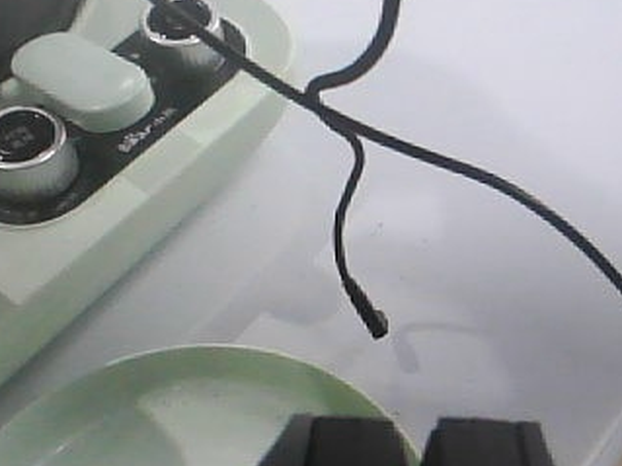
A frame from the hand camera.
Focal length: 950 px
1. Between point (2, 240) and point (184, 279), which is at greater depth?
point (184, 279)
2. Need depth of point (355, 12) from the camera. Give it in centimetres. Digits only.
52.6
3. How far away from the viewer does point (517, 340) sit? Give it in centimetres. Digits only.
40.3
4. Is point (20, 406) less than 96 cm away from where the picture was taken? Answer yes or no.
Yes
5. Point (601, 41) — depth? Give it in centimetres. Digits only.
50.8
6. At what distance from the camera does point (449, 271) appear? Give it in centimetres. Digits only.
42.6
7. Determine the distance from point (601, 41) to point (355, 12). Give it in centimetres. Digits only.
13.4
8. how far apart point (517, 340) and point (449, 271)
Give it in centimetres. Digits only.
4.5
